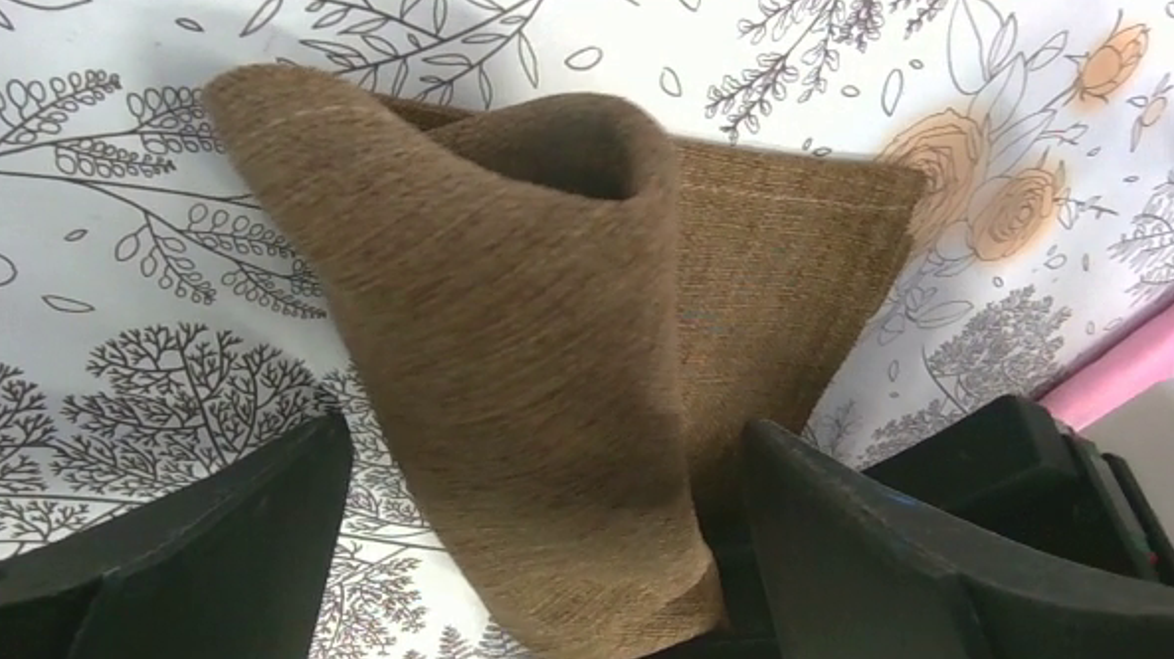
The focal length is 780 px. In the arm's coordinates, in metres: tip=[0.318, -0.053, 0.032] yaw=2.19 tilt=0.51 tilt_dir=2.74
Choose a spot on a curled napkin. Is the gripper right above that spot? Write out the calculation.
Curled napkin: at (527, 297)
Spot straight below the gripper: (541, 435)
Error right in the image ≈ -0.010 m
Error up in the image ≈ 0.045 m
Image right, in the arm's axes = (cos(yaw), sin(yaw)) = (cos(2.19), sin(2.19)) = (-0.580, 0.814)
Image up, in the arm's axes = (-sin(yaw), cos(yaw)) = (-0.814, -0.580)
Move = error right × image right + error up × image up = -0.010 × (-0.580, 0.814) + 0.045 × (-0.814, -0.580) = (-0.031, -0.034) m
Target = tip + move = (0.318, -0.053) + (-0.031, -0.034) = (0.287, -0.087) m
Distance to move = √((-0.031)² + (-0.034)²) = 0.046 m
Lined up (within 0.02 m)? 0.046 ≥ 0.02, so no
